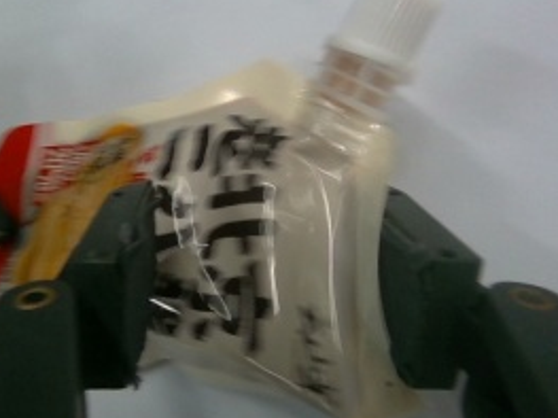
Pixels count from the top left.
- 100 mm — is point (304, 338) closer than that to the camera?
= yep
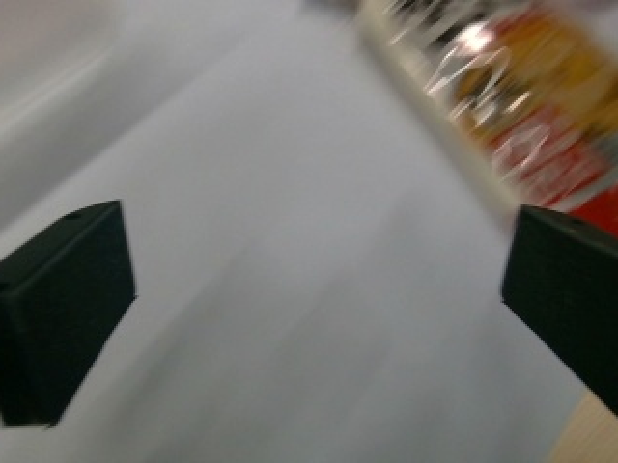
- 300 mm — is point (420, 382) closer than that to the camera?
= yep
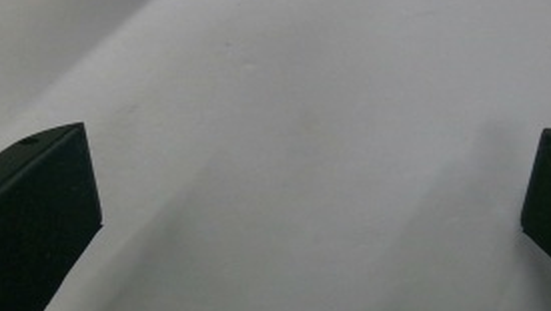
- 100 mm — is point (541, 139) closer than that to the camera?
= yep
